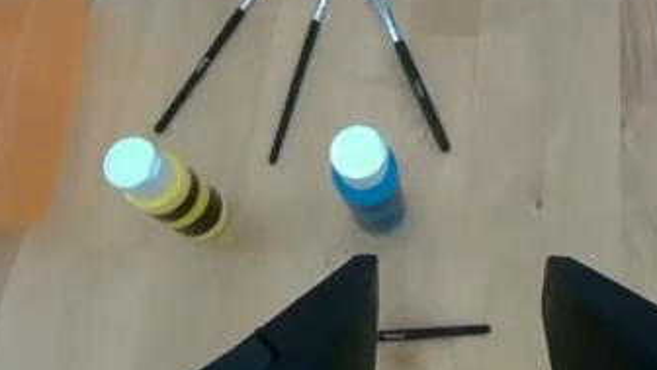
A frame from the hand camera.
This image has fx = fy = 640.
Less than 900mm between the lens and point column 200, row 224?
yes
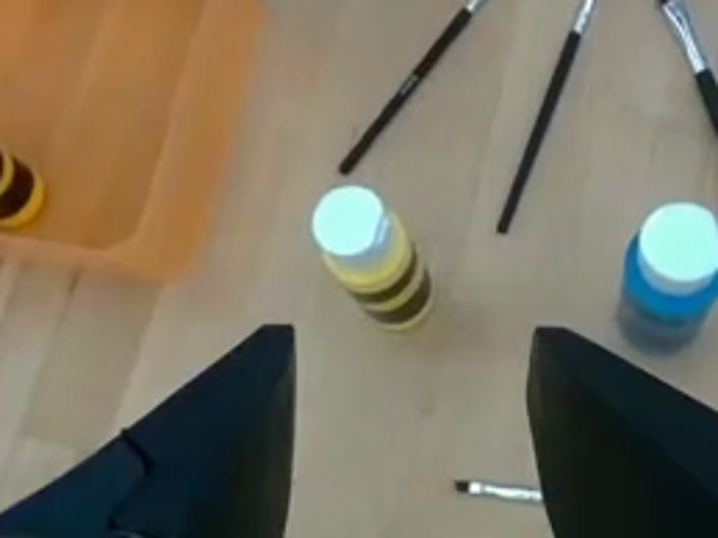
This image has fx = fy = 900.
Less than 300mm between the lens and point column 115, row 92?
no
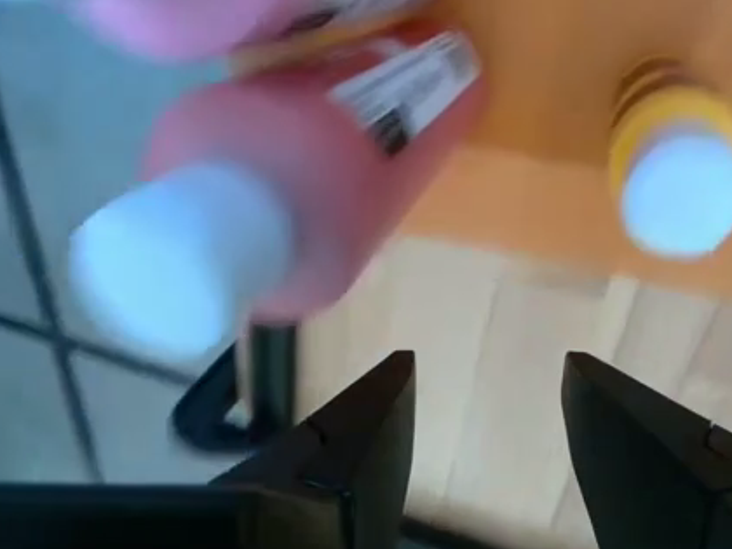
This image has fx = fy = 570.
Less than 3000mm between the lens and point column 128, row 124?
yes
